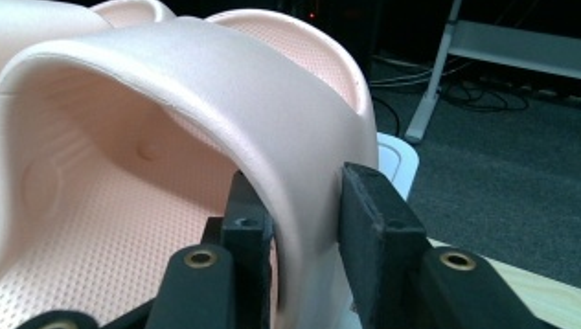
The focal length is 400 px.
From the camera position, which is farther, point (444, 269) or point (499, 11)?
point (499, 11)

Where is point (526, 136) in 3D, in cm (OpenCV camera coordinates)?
(100.4, -11.8, 176.0)

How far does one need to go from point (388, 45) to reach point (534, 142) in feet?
2.806

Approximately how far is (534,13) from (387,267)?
200.7 centimetres

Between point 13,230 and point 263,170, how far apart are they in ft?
0.379

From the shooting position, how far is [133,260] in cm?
16.3

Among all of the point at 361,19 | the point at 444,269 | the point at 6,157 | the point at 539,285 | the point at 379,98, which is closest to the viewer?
the point at 444,269

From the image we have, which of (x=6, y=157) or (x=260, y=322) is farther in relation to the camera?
(x=6, y=157)

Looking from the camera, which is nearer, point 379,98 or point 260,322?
point 260,322

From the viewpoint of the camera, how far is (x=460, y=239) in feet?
4.328

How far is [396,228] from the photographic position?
74mm

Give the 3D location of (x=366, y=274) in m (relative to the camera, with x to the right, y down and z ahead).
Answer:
(0.015, 0.022, 0.080)

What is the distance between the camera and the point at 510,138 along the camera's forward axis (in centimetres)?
174.9

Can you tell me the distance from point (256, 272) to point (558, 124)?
2137 millimetres

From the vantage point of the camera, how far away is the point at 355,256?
0.087m

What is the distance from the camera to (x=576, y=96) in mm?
1974

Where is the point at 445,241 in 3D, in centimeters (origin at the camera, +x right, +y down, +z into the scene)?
(49.6, 24.8, 131.2)

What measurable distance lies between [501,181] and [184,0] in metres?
1.365

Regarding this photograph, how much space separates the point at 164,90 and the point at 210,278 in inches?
1.69

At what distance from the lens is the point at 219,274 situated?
0.212 ft

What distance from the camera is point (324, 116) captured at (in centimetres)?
12.7

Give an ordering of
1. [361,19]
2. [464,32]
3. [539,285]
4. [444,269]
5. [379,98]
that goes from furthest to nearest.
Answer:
[379,98]
[464,32]
[361,19]
[539,285]
[444,269]

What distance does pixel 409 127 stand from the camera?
1.729 m
